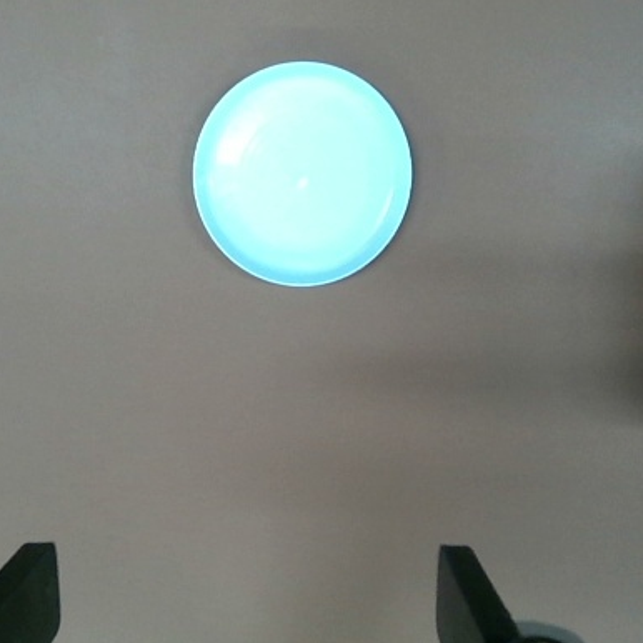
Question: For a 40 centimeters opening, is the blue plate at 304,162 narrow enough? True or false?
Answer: True.

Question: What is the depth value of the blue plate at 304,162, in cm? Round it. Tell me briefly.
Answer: Estimated at 55 centimeters.

